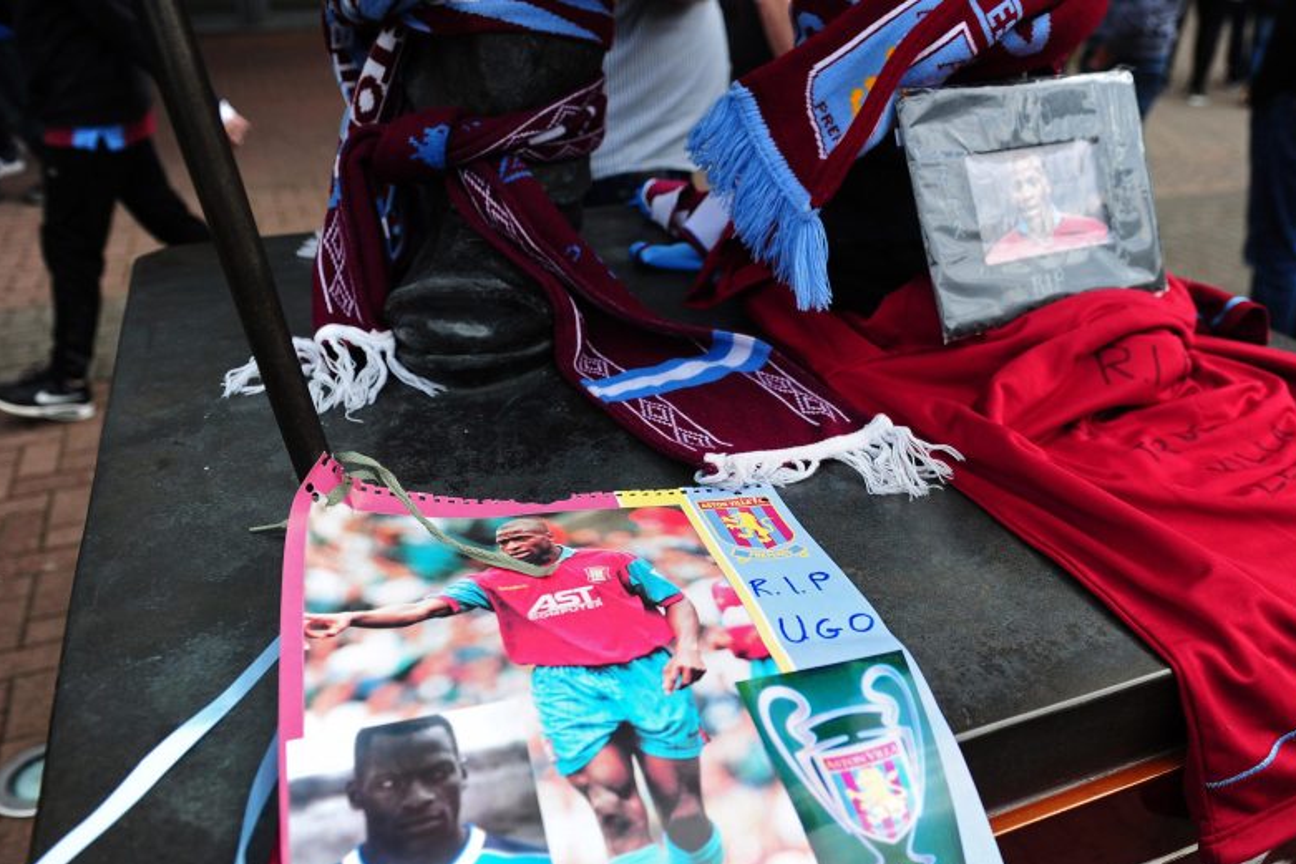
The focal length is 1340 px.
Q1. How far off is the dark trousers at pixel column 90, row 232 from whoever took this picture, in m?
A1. Approx. 3.50 m

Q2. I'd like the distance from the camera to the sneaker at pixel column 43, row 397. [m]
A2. Approx. 3.75 m

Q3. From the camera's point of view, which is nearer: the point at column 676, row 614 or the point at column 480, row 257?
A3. The point at column 676, row 614

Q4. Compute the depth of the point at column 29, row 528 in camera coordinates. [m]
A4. Approx. 3.28 m

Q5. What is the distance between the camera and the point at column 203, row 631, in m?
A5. Approx. 1.40 m

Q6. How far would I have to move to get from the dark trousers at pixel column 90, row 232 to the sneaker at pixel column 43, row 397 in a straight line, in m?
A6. Approx. 0.54 m

